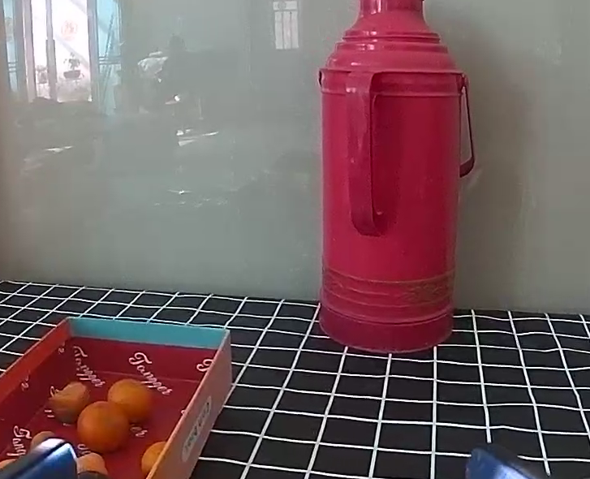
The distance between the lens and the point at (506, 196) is 26.9 inches.
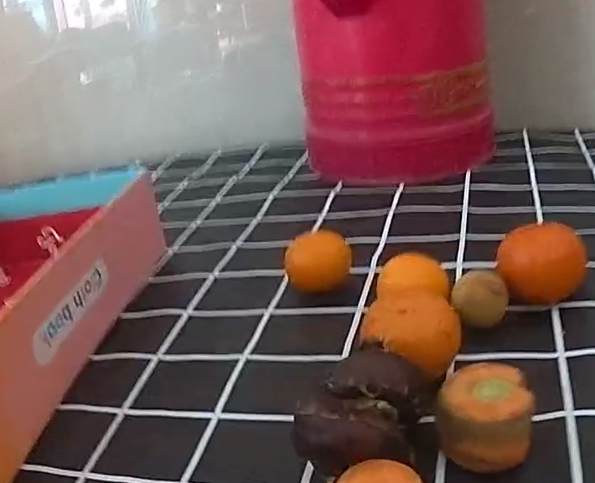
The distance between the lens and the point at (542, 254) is 10.1 inches.
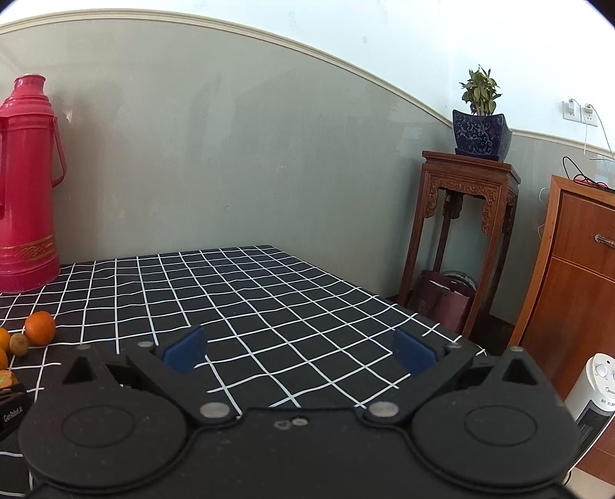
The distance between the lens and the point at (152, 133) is 18.9 inches.
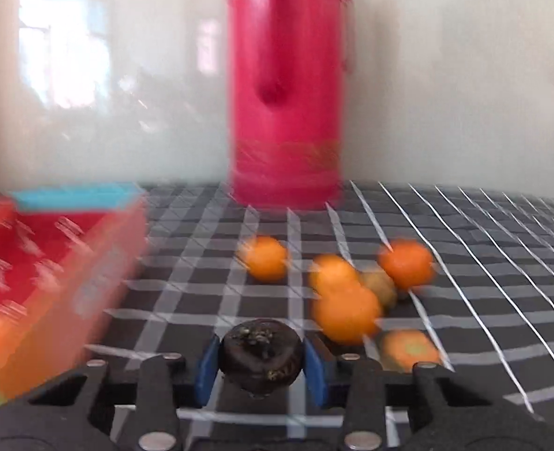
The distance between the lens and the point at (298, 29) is 12.9 inches.
